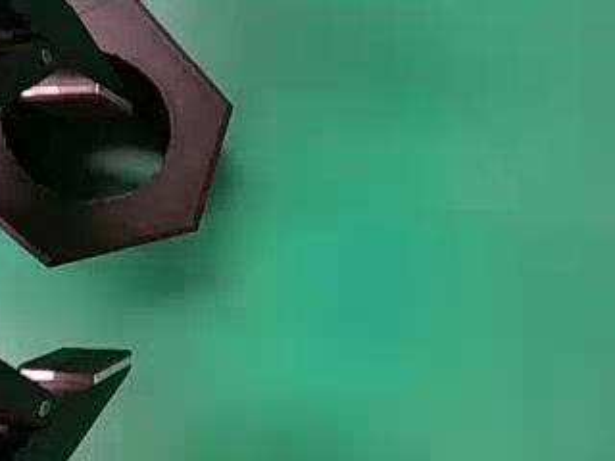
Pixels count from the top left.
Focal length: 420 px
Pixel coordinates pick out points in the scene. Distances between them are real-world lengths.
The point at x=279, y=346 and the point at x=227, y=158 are 12.0 centimetres apart.
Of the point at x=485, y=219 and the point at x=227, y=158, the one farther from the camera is the point at x=485, y=219.
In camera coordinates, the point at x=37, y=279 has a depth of 22.6 centimetres.
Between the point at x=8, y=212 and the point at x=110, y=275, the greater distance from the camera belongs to the point at x=110, y=275.
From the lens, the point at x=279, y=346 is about 25.8 centimetres away.
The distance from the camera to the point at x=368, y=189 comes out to 27.6 centimetres.
